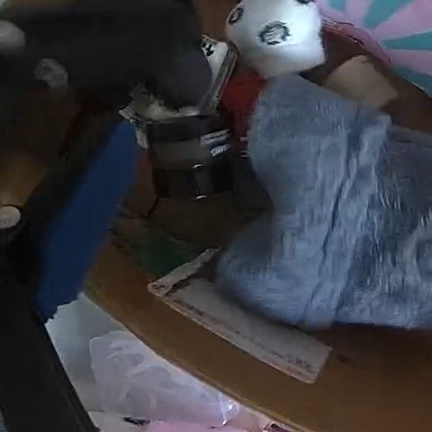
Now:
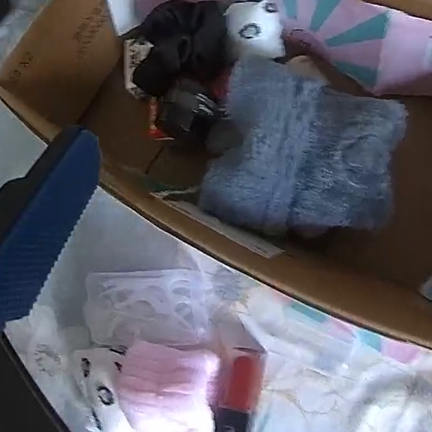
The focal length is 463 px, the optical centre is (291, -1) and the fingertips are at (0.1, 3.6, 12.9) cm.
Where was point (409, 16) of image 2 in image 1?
out of view
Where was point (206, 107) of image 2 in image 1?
[220, 146]
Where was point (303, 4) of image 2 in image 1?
out of view
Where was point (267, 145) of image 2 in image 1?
[306, 240]
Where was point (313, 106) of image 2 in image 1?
[375, 169]
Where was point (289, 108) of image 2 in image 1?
[340, 180]
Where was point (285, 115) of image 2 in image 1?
[333, 192]
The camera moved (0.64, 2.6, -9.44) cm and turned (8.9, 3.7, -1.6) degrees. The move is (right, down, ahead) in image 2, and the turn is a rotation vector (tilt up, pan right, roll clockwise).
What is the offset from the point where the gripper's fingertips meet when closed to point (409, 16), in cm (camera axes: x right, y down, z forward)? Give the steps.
In image 1: out of view, so can't triangulate
Estimated depth: about 24.0 cm
Right of the camera = (x - centre x) * depth / focal length = (409 - 291) * 24.0 / 463 = 6.1 cm
Down from the camera = (y - centre y) * depth / focal length = (16 - (-1)) * 24.0 / 463 = 0.9 cm
Offset = (right, down, depth) - fingertips = (6.1, 0.9, 24.0) - (0.1, 3.6, 12.9) = (6.0, -2.7, 11.1) cm
Is that point where the fingertips would close? no
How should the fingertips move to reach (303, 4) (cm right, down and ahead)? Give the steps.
In image 1: out of view, so can't triangulate
Estimated depth: about 28.8 cm
Right of the camera = (x - centre x) * depth / focal length = (303 - 291) * 28.8 / 463 = 0.7 cm
Down from the camera = (y - centre y) * depth / focal length = (4 - (-1)) * 28.8 / 463 = 0.3 cm
Offset = (right, down, depth) - fingertips = (0.7, 0.3, 28.8) - (0.1, 3.6, 12.9) = (0.6, -3.3, 15.9) cm
Is that point where the fingertips would close? no
